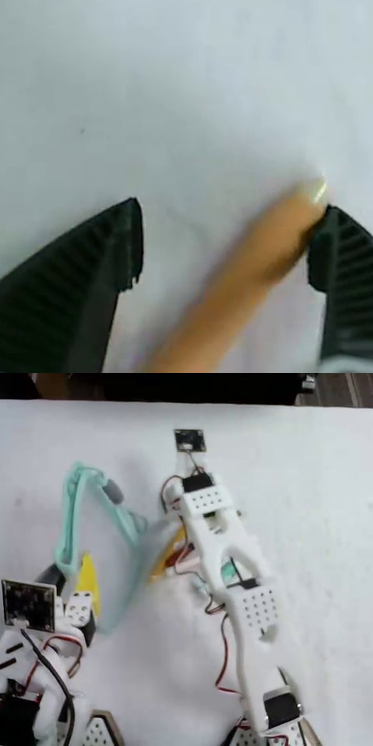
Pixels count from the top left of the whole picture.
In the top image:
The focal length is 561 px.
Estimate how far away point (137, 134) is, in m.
0.15
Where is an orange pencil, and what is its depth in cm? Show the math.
Location: (228, 299)
Endpoints: (200, 292), (246, 326)
Size in pixels = sqrt((246 - 200)**2 + (326 - 292)**2) = 57 px
Real size ~ 1.5 cm
Distance from the camera = focal length * real size / size in pixels = 561 * 1.5 / 57 = 14.8 cm
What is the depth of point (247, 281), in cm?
14.3
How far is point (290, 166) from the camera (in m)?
0.14
